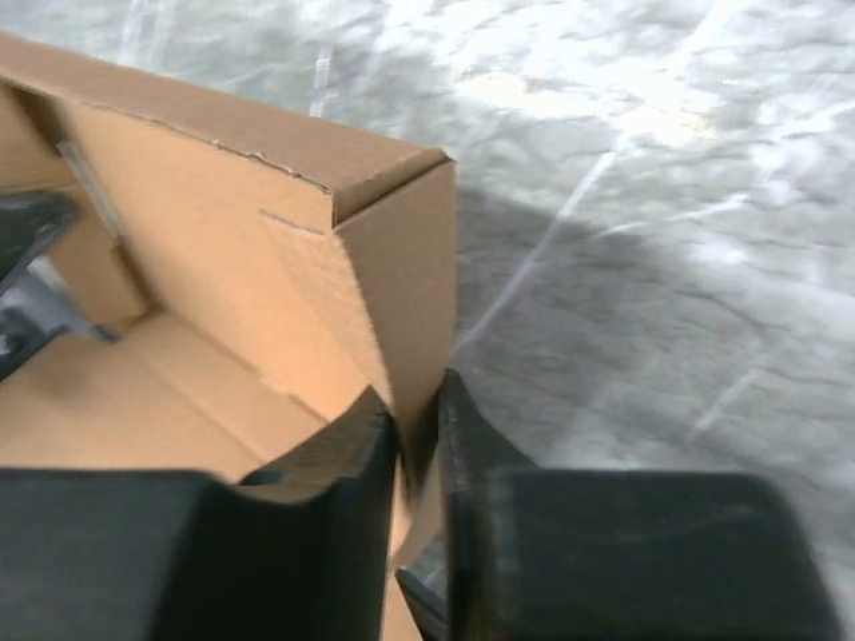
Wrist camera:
Operator: So is the box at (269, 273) left of the fingers, or right of them?
Robot: left
